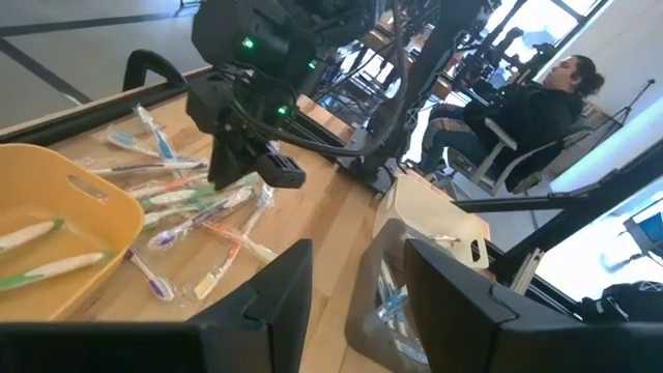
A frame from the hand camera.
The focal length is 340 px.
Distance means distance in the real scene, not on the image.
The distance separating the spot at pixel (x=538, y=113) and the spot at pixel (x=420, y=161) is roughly 0.81m.
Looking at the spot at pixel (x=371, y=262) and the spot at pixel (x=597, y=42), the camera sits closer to the spot at pixel (x=371, y=262).
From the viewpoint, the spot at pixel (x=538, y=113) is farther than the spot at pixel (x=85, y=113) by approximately 1.47m.
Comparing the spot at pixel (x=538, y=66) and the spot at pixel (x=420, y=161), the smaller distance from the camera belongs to the spot at pixel (x=538, y=66).
